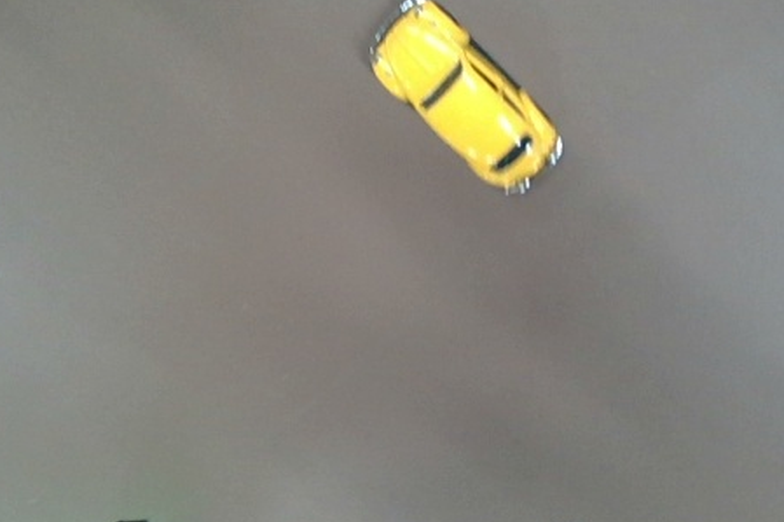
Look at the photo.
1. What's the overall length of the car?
It comes to about 11.2 cm.
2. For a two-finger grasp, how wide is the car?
I'd put it at 4.6 cm.
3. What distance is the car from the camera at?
I'd estimate 33.0 cm.
